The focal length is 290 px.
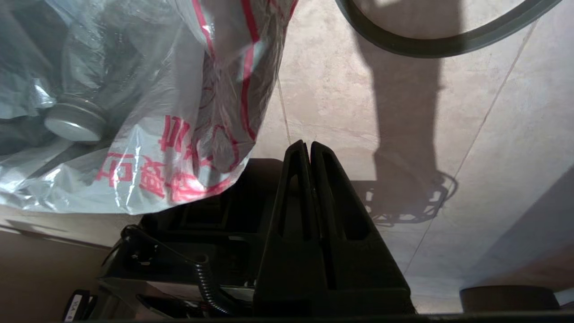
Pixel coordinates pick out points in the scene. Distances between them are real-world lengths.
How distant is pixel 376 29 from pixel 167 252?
0.419 m

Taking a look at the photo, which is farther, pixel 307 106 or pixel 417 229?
pixel 417 229

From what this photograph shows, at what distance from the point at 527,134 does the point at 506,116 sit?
5.7cm

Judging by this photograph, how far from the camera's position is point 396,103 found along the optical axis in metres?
0.435

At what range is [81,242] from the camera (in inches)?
39.31

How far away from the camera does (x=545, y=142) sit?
452mm

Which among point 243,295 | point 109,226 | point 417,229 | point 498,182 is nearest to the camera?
point 243,295

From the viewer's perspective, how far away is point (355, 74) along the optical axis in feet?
1.341

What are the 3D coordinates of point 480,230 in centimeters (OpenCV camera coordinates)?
(44.9, 15.5, 66.4)

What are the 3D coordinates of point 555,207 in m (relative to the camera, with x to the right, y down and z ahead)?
(0.535, 0.086, 0.568)

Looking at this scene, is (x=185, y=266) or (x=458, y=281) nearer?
(x=185, y=266)

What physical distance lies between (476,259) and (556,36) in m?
0.642

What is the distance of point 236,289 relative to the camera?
1.261 ft

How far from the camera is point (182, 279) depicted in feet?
1.312

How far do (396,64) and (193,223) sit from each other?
389 millimetres

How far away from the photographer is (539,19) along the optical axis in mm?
320

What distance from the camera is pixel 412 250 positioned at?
2.573 feet
